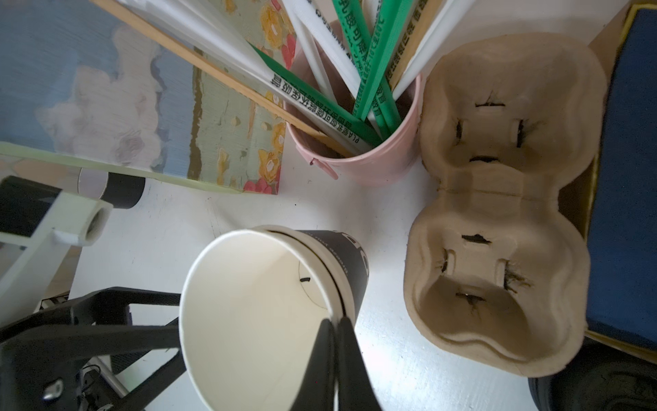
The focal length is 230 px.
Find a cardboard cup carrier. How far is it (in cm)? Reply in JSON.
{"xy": [497, 231], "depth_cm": 17.1}
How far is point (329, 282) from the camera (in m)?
0.100
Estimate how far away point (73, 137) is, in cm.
12.5
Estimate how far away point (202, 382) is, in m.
0.113
